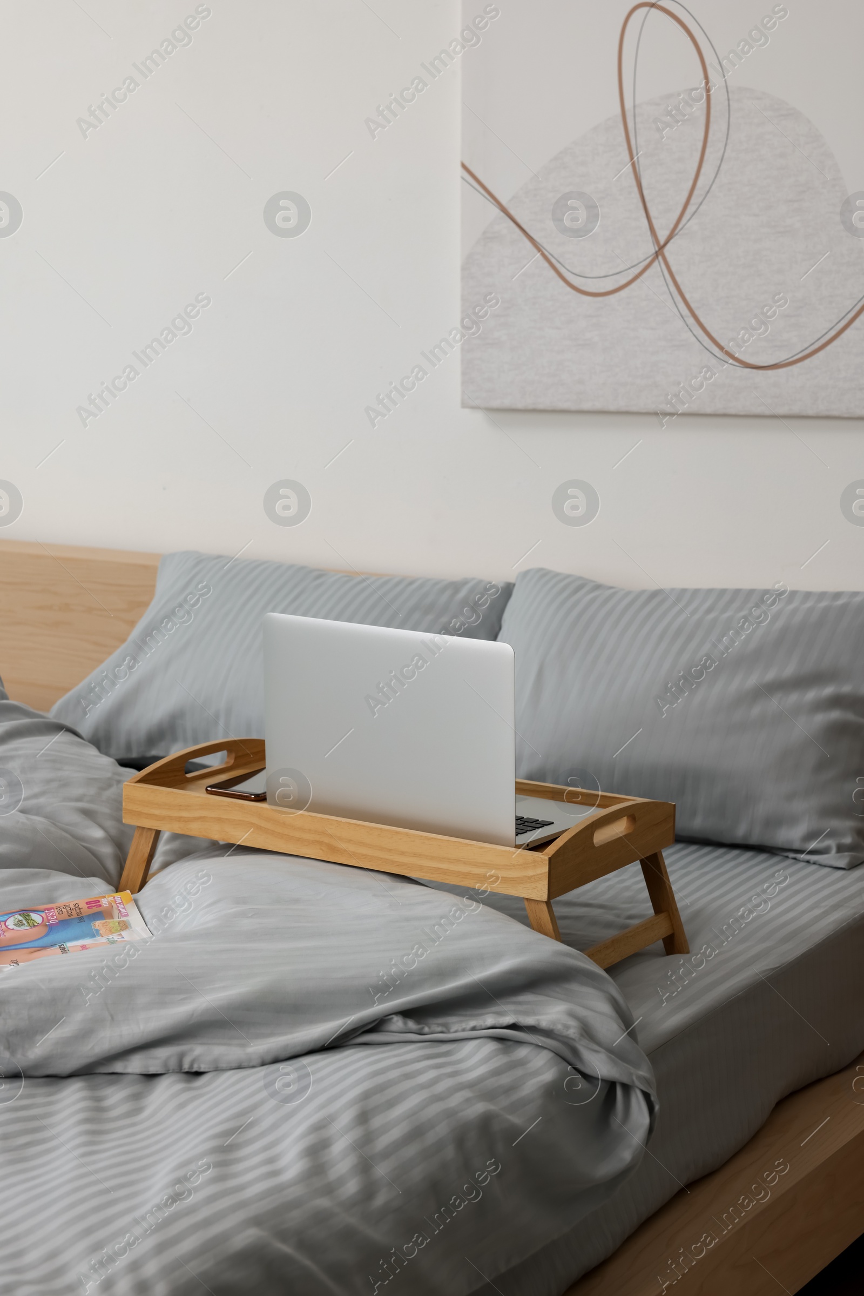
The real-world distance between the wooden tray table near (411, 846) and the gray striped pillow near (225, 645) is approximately 79.8 centimetres.
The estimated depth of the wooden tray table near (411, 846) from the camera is 186.2 centimetres.
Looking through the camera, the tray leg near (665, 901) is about 192.7 centimetres away.
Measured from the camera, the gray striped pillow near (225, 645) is 258.8 centimetres away.
